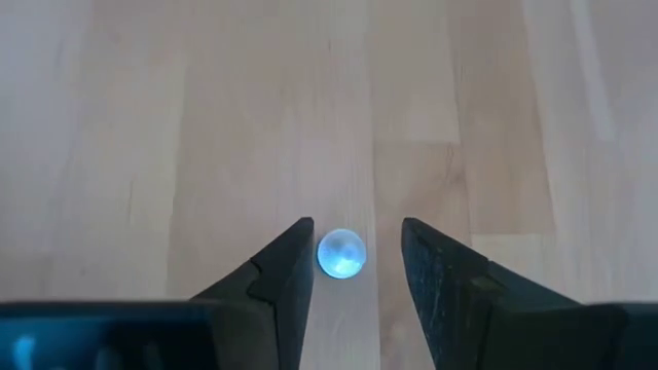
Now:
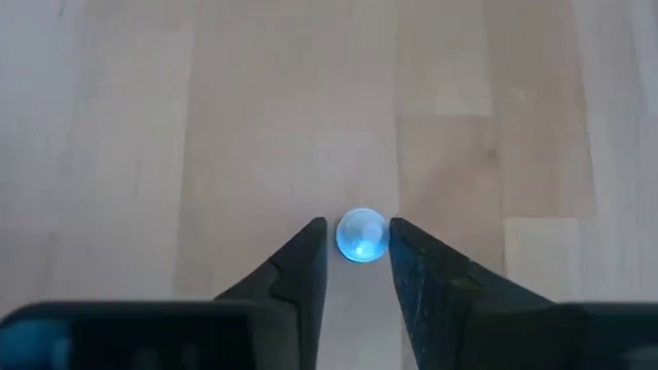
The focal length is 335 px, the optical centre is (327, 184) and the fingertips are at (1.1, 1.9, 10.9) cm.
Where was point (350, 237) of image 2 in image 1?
[329, 255]
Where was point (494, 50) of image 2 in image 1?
[459, 82]
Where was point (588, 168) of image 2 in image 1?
[546, 189]
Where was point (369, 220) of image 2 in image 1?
[348, 240]
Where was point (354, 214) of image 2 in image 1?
[333, 234]
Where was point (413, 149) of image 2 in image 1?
[387, 172]
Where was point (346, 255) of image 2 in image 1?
[327, 271]
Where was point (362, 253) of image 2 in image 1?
[341, 270]
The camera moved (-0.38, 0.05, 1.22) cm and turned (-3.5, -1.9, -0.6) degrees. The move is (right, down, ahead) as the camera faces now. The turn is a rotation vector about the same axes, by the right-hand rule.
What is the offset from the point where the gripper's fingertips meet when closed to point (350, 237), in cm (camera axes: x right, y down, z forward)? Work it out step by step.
In image 1: (329, 255)
Lens distortion: small, but the parallax is too slight for a reliable depth
Depth by eye ≈ 12.8 cm
Right of the camera = (x − centre x) × depth ÷ focal length = (350 − 327) × 12.8 ÷ 335 = 0.9 cm
Down from the camera = (y − centre y) × depth ÷ focal length = (237 − 184) × 12.8 ÷ 335 = 2.0 cm
From the fingertips = (right, down, depth) − fingertips = (0.9, 2.0, 12.8) − (1.1, 1.9, 10.9) = (-0.2, 0.1, 1.9) cm
Between the fingers? no
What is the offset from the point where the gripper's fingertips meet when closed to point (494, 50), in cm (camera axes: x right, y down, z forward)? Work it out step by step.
In image 1: (459, 82)
Lens distortion: small
Corrected for the turn = (459, 82) rotated by (3.5, 1.9, 0.6) degrees = (476, 59)
Disparity in x = 476 − 494 = -18 px
Pixels from centre = 476 − 327 = 149 px
Depth = (focal length × move right − pixels from centre × move ahead) ÷ disparity = (335 × (-0.38) − 149 × 1.22) ÷ (-18) = (-127.3 − 181.78) ÷ (-18) = -309.08 ÷ (-18) = 17.2 cm
Right of the camera = (x − centre x) × depth ÷ focal length = (494 − 327) × 17.2 ÷ 335 = 8.6 cm
Down from the camera = (y − centre y) × depth ÷ focal length = (50 − 184) × 17.2 ÷ 335 = -6.9 cm
From the fingertips = (right, down, depth) − fingertips = (8.6, -6.9, 17.2) − (1.1, 1.9, 10.9) = (7.5, -8.8, 6.3) cm
Between the fingers? no
